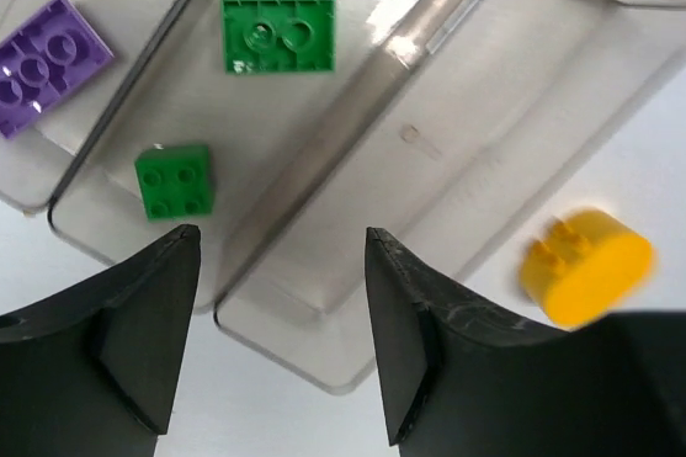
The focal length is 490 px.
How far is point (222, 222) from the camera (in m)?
0.26
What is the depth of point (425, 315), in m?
0.08
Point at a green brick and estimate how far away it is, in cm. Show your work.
Pixel: (174, 175)
Opposite edges: (140, 186), (211, 179)
Size in pixels = √((211 - 140)² + (186 - 179)²) = 71 px
Physical size ≈ 3.3 cm
Depth = focal length × physical size / size in pixels = 490 × 3.3 / 71 = 22.8 cm
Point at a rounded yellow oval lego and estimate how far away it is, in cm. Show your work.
Pixel: (590, 261)
Opposite edges: (540, 303), (626, 228)
Size in pixels = √((626 - 540)² + (303 - 228)²) = 114 px
Physical size ≈ 5.7 cm
Depth = focal length × physical size / size in pixels = 490 × 5.7 / 114 = 24.5 cm
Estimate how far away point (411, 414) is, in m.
0.09
